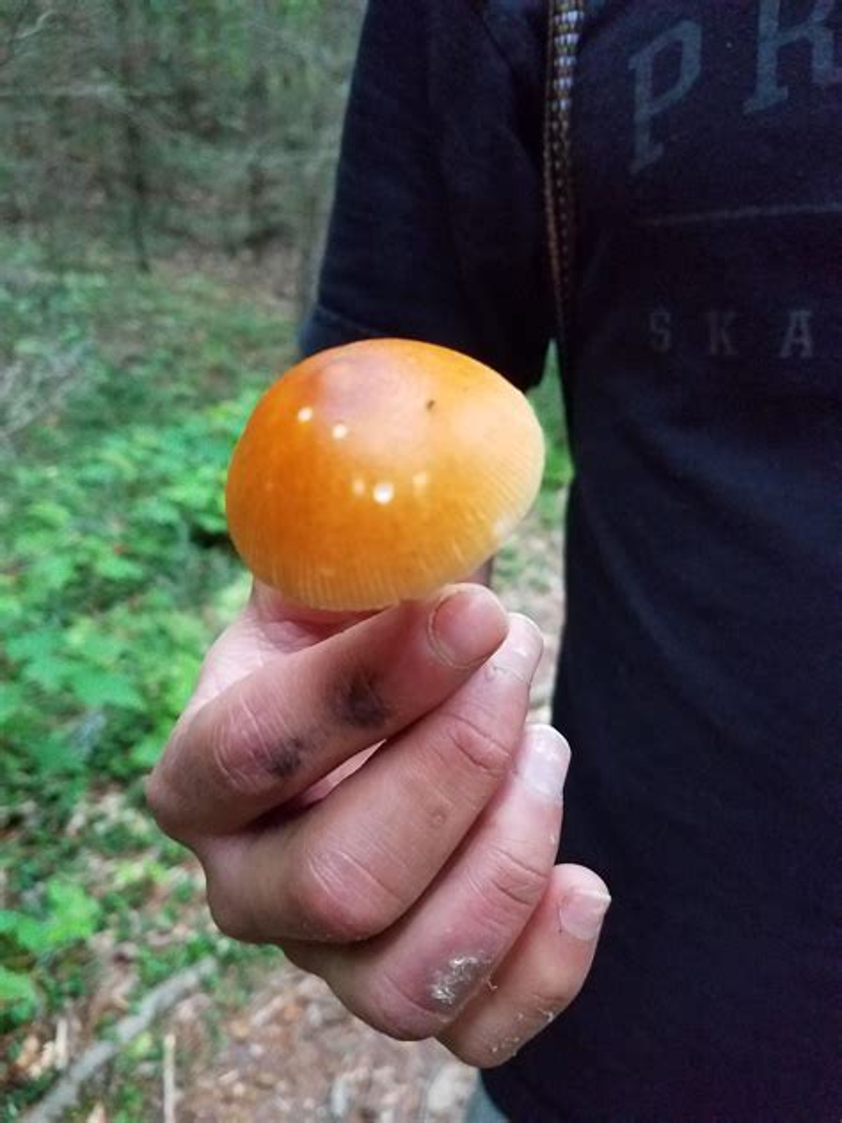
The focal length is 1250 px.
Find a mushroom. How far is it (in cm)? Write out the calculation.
Position in the image: (382, 475)
Edge pixels: (230, 528), (532, 414)
Apparent size = √((532 - 230)² + (528 - 414)²) = 323 px
True size ≈ 5.2 cm
Distance from the camera = focal length × true size / apparent size = 1250 × 5.2 / 323 = 20.1 cm
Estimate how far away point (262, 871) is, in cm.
23.0
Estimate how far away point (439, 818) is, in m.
0.213
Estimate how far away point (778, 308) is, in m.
0.257
